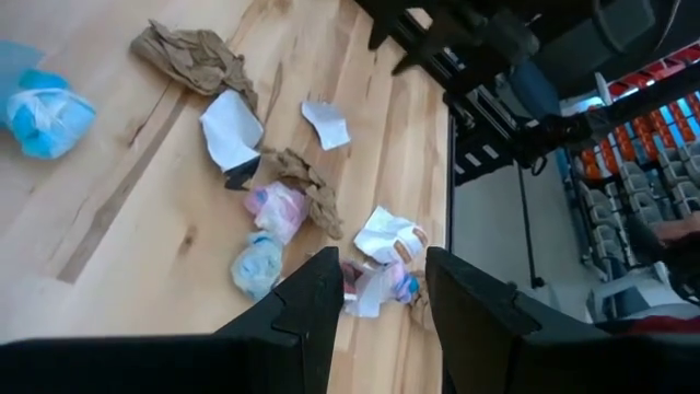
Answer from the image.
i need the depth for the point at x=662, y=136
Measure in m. Roughly 3.124 meters from the viewpoint.
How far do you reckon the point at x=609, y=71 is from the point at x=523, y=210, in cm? Looks like 114.5 centimeters.
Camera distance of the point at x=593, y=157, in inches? 136.1 inches or so.
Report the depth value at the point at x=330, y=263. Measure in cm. The camera is 9.0 centimeters from the point at x=330, y=263.
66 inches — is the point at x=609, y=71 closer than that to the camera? No.
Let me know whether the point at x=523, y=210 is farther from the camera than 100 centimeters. Yes.
